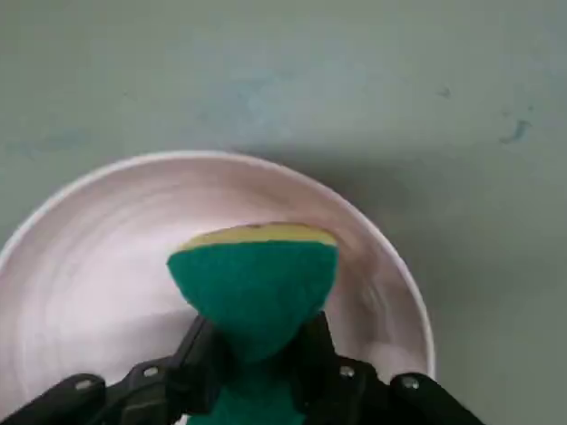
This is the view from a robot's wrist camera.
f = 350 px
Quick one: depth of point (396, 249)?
0.164 meters
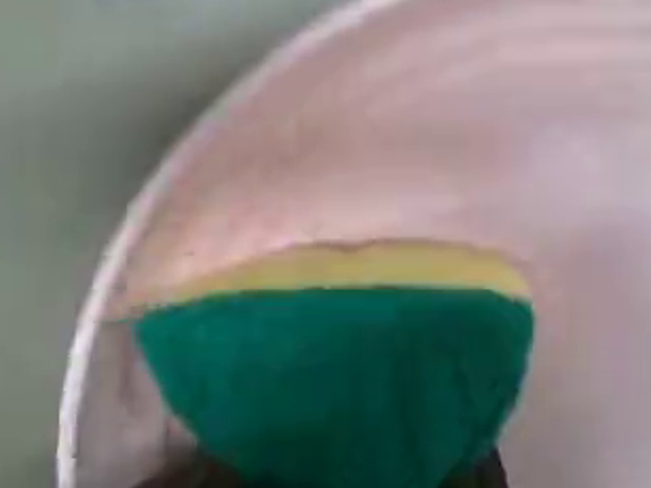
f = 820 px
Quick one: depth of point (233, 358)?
0.128 meters
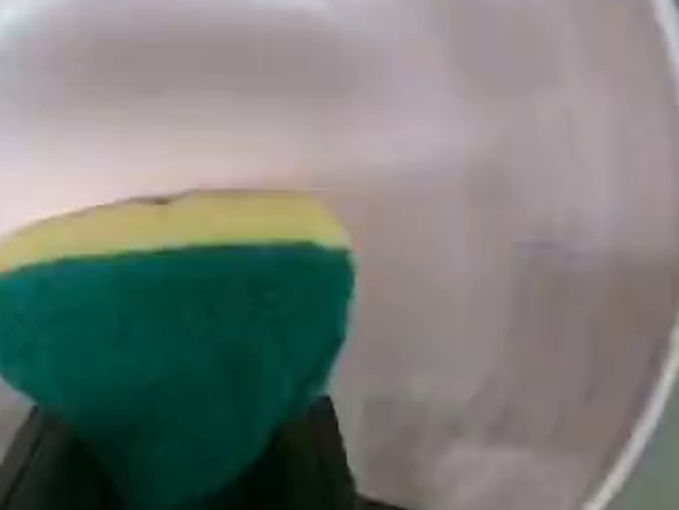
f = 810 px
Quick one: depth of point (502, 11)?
0.144 meters
